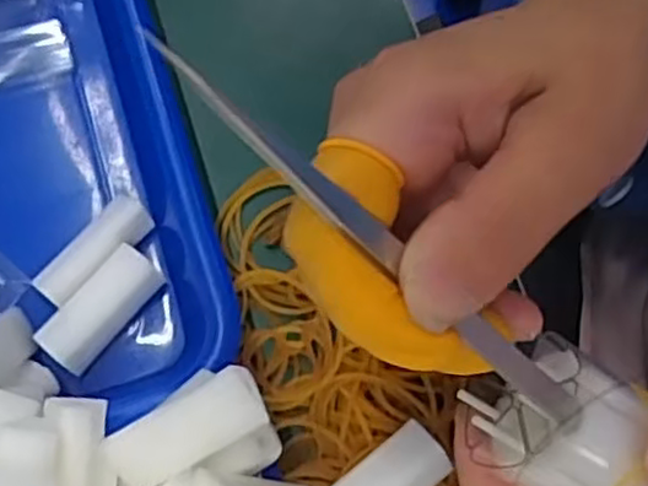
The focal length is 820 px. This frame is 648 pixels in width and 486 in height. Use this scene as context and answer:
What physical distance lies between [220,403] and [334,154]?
0.308 ft

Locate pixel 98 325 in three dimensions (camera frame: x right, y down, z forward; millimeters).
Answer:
(-77, 28, 280)

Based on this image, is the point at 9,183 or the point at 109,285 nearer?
the point at 109,285

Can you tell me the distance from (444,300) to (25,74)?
22.8 centimetres

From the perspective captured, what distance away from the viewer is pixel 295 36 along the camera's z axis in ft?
1.211

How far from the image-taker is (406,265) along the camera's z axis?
170 mm

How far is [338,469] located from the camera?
10.87 inches

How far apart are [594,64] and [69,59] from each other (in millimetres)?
218

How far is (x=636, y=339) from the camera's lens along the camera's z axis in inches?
16.46

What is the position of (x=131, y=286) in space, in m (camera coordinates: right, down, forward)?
(-0.066, 0.015, 0.284)

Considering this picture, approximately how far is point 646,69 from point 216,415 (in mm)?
147

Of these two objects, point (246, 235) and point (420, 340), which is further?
point (246, 235)

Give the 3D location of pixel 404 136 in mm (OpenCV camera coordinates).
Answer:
(17, -23, 177)

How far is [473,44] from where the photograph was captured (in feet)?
0.624

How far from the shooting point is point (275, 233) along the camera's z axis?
0.312 m

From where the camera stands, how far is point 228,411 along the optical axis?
0.235 metres

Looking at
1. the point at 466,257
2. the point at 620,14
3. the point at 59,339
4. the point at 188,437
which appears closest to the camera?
the point at 466,257

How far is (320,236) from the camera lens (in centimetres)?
17.2

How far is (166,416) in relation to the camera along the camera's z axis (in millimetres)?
233

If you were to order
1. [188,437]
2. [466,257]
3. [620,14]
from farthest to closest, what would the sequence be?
[188,437], [620,14], [466,257]

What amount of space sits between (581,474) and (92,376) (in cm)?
17.0

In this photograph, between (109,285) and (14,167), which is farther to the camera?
(14,167)

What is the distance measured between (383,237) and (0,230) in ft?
0.702
